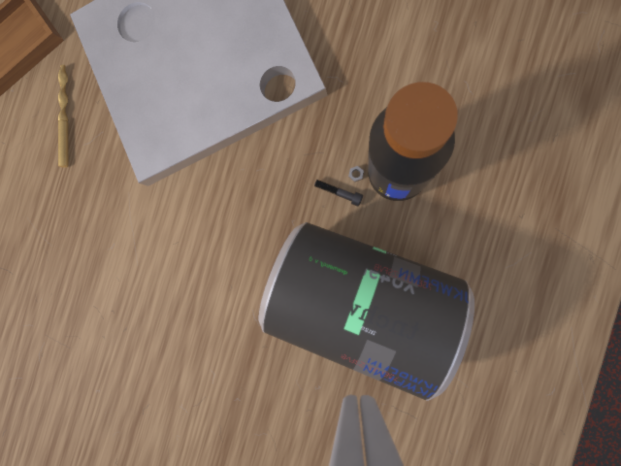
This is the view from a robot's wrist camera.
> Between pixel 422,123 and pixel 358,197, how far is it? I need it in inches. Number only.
4.3
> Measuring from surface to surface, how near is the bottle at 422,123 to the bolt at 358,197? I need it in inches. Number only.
0.4
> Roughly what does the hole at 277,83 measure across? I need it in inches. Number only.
1.0
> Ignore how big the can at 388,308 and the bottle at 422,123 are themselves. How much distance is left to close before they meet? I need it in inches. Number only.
1.4
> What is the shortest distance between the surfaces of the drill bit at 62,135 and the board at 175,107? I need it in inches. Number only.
0.9
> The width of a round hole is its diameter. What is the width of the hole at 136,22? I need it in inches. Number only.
1.2
